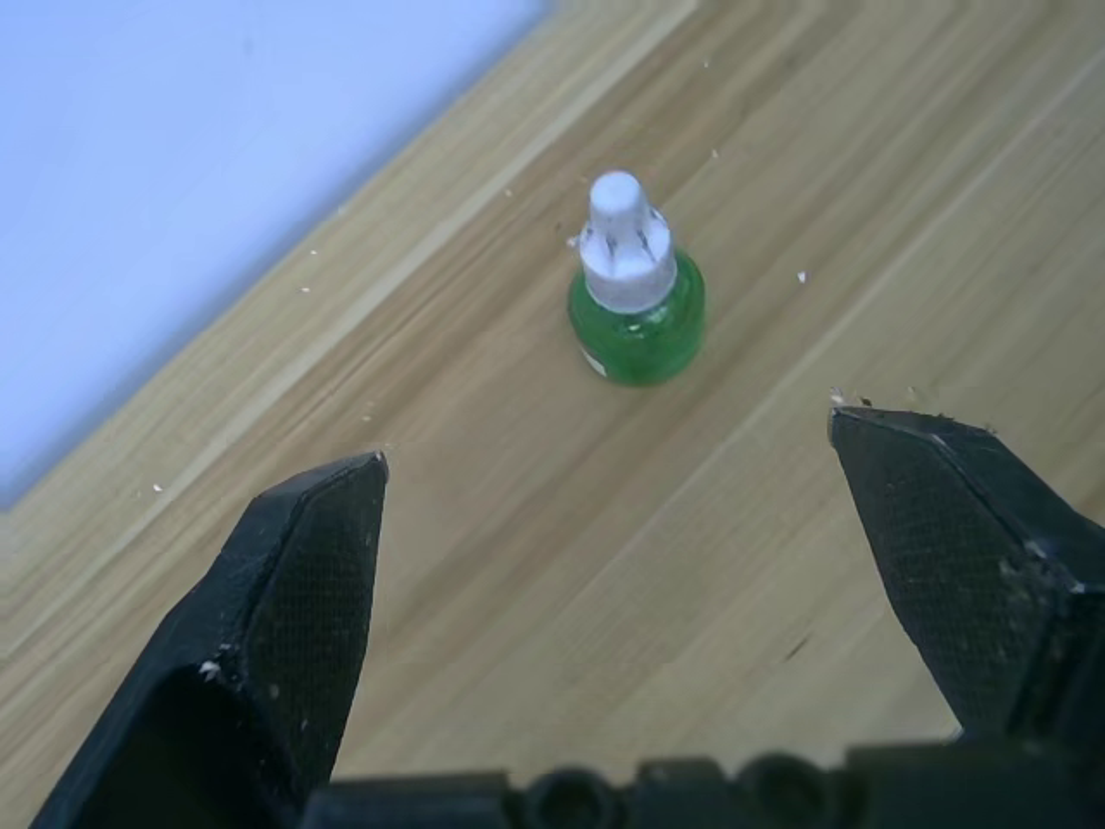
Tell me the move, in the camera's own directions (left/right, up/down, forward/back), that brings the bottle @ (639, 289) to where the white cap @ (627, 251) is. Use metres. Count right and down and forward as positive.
[-0.004, -0.009, -0.008]
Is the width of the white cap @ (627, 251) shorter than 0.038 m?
yes
